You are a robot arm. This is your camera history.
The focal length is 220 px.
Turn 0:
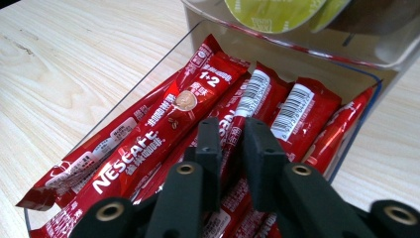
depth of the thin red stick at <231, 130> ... 0.095 m
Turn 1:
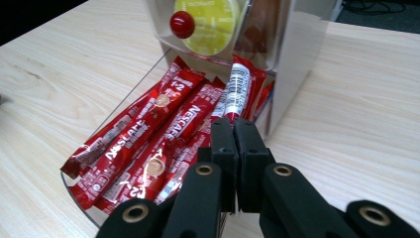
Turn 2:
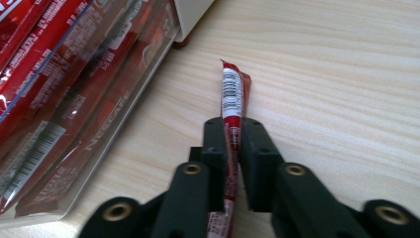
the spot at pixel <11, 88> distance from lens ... 0.075 m
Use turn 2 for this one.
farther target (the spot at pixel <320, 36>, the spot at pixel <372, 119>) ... The spot at pixel <320, 36>
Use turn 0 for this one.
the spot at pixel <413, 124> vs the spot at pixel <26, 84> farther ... The spot at pixel <26, 84>
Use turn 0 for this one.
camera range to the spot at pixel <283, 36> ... 0.103 m
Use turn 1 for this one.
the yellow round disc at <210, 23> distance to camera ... 0.158 m
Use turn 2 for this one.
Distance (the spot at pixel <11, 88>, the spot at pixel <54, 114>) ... 0.017 m
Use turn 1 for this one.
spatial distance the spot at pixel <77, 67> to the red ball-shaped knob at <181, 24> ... 0.317 m
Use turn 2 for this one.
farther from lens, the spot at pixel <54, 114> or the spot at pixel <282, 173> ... The spot at pixel <54, 114>
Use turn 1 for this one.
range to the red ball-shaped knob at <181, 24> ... 0.141 m
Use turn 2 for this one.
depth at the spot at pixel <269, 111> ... 0.138 m
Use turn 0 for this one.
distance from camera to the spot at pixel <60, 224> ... 0.100 m
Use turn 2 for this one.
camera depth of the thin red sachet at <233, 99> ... 0.109 m
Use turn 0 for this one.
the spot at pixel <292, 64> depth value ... 0.122 m
